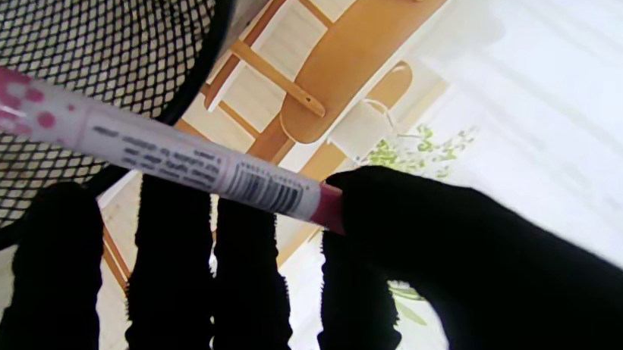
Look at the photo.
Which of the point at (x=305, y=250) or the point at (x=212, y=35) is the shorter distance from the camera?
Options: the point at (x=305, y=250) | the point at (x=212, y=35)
the point at (x=212, y=35)
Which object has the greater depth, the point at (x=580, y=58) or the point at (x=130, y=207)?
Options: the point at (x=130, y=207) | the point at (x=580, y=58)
the point at (x=130, y=207)
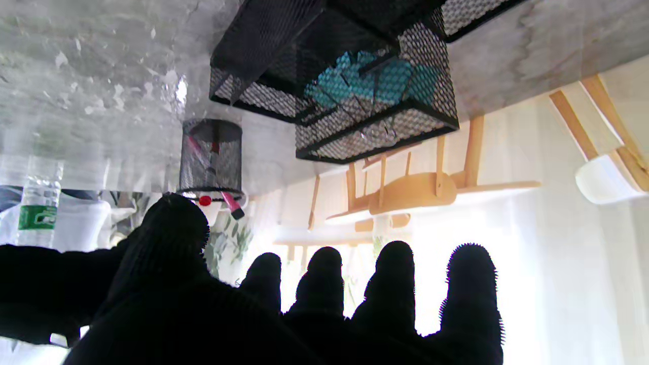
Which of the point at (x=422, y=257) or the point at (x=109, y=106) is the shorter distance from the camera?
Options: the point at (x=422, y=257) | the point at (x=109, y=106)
the point at (x=109, y=106)
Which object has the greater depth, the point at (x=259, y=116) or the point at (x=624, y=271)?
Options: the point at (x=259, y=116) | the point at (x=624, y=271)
the point at (x=259, y=116)
